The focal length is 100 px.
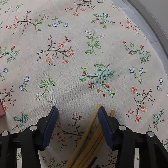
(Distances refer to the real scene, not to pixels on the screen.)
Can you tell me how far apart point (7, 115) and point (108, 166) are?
17.8 centimetres

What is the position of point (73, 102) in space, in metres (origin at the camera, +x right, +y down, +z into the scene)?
(-0.014, 0.023, 0.125)

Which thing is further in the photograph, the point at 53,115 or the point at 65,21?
the point at 65,21

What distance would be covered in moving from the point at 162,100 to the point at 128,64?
0.09 m

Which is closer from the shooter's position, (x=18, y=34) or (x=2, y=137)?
(x=2, y=137)

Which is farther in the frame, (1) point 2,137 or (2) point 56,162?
(2) point 56,162

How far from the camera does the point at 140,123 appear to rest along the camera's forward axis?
5.03 inches

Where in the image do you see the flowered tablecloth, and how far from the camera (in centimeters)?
(62,52), 13.2 centimeters

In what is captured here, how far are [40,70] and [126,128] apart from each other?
0.12 metres

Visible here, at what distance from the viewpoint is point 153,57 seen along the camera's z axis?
0.14 metres

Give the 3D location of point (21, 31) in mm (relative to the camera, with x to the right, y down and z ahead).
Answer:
(-107, -92, 129)

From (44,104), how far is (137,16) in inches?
29.47

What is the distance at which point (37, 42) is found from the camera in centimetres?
13.2

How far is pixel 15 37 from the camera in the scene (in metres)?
0.13

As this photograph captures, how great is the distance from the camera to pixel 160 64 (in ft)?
0.46

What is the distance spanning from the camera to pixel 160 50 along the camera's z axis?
46.4 centimetres

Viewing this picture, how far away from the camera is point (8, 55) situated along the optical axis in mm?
126

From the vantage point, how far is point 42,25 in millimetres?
135
